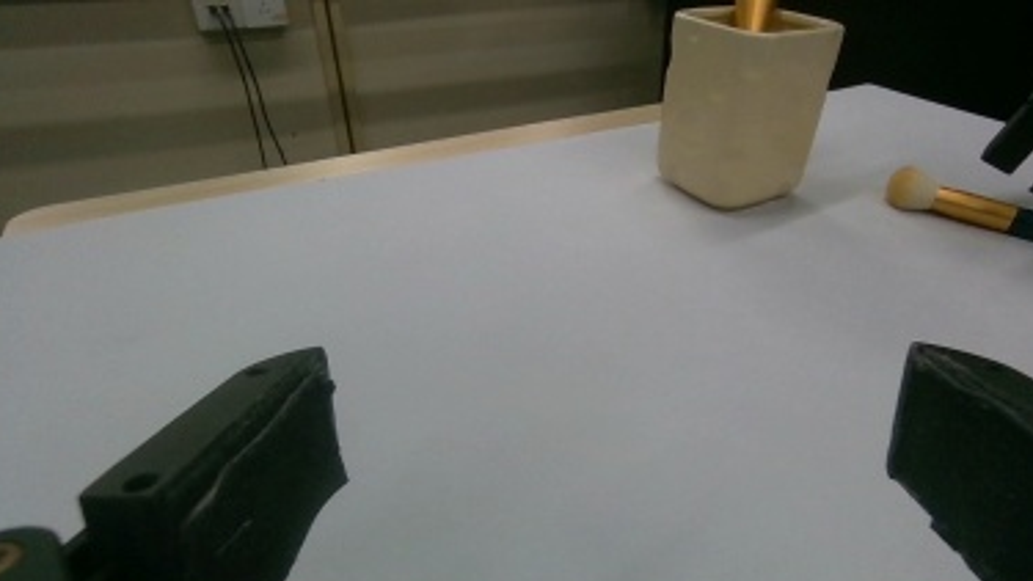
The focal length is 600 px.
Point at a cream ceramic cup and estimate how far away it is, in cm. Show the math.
Position in the image: (745, 86)
Endpoints: (733, 206), (757, 35)
Size in the image = √((757 − 733)² + (206 − 35)²) = 173 px
Actual size ≈ 10.0 cm
Depth = focal length × actual size / size in the image = 600 × 10.0 / 173 = 34.7 cm
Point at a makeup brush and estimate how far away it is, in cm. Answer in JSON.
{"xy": [915, 194], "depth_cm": 39.4}
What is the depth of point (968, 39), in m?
0.86
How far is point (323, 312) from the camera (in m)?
0.29
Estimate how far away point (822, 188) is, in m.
0.43
